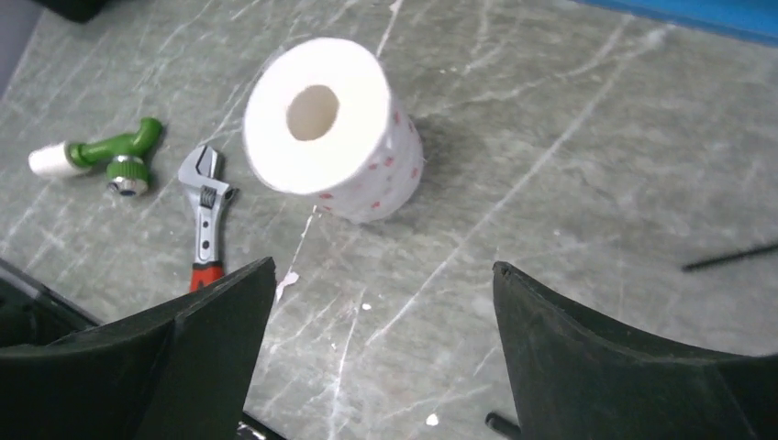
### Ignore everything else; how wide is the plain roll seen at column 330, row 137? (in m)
Close to 0.106 m.

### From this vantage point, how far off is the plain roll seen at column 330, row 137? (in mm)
261 mm or so.

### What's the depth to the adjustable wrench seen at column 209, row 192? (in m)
About 0.403 m from the camera.

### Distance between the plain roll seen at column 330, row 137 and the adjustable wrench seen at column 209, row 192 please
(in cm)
My estimate is 20.6 cm.

